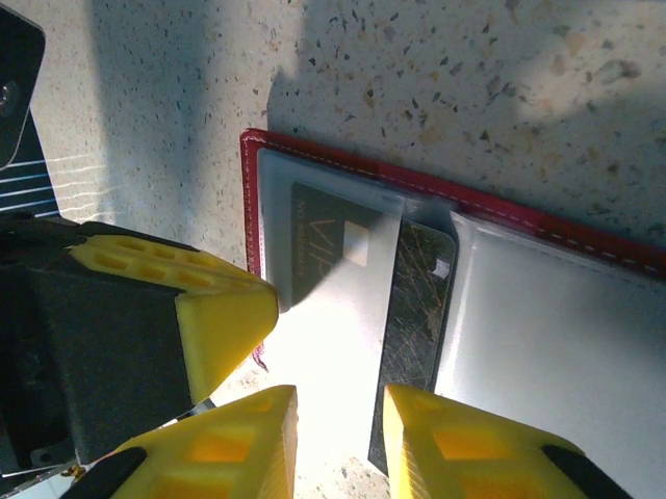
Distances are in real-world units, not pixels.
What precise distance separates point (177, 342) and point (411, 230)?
6.9cm

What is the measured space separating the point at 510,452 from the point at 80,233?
136 mm

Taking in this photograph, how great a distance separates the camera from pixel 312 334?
0.446 feet

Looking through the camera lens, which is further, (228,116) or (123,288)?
(228,116)

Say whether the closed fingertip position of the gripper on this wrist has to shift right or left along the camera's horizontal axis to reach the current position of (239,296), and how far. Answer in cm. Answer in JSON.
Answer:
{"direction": "left", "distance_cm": 3.0}

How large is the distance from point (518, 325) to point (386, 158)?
51 mm

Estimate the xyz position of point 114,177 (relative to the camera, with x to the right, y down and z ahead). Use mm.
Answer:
(-156, -54, 287)

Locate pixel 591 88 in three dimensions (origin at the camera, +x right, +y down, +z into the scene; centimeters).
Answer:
(4.3, -2.8, 6.8)

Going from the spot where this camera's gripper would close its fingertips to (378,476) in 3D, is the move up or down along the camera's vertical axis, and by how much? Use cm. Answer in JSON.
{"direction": "down", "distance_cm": 4.9}

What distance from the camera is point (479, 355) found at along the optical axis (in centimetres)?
9.1

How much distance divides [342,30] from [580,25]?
5.6 cm

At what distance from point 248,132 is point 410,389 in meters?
0.10

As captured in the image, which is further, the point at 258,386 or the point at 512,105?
the point at 258,386

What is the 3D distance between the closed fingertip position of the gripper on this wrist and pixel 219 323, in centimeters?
4.5

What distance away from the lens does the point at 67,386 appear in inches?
4.17

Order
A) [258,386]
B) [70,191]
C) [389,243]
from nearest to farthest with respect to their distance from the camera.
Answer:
[389,243] → [258,386] → [70,191]

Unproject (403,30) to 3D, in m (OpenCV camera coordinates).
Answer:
(0.015, -0.050, 0.090)

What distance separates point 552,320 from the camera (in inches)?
3.04

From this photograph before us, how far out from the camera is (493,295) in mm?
85

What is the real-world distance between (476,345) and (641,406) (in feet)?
0.10

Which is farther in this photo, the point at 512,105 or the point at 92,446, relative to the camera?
the point at 92,446

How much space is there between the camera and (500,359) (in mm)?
88

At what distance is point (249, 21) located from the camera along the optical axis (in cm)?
12.9

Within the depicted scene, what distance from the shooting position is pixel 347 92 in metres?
0.11

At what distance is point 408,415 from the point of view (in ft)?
0.24

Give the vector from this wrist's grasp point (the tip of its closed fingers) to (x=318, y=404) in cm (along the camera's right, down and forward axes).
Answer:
(-0.7, 2.0, 5.4)

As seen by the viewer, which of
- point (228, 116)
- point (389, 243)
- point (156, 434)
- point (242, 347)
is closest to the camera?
point (156, 434)
